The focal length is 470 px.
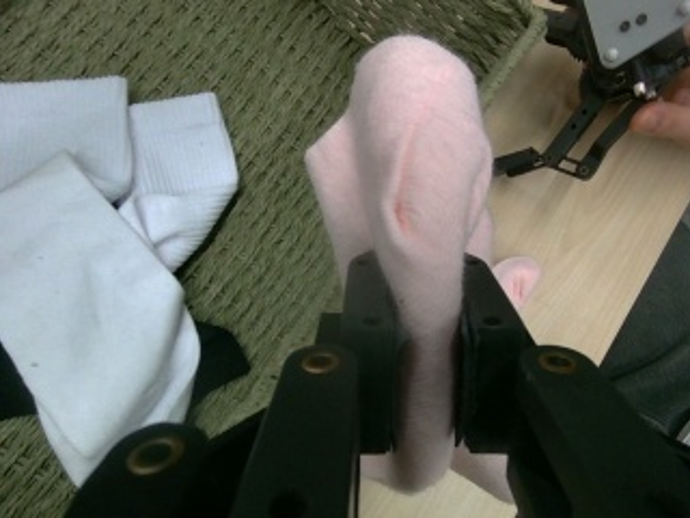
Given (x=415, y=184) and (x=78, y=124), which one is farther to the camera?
(x=78, y=124)

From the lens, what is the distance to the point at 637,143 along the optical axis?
356 mm

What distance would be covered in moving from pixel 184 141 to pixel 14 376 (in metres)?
0.153

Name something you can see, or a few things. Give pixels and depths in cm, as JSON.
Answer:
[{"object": "pink sock", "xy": [419, 216], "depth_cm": 8.6}, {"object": "white socks", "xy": [95, 260], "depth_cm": 24.1}]

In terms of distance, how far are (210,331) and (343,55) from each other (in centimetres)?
19.6

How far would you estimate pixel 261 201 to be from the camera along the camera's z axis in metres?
0.290

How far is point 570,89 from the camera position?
346mm

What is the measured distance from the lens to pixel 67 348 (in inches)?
9.17

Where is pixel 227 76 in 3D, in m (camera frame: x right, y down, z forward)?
(-0.073, -0.113, 0.295)

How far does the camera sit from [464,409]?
0.084m

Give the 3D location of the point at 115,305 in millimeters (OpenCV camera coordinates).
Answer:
(-115, 23, 241)

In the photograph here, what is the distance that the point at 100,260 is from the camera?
0.241m

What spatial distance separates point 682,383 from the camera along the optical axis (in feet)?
1.383

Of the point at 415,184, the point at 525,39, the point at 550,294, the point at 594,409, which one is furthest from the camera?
the point at 550,294

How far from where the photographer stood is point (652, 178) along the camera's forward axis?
35.6 centimetres

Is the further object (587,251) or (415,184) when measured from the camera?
(587,251)

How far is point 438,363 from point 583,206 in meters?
0.303

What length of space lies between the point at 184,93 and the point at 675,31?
26.6 cm
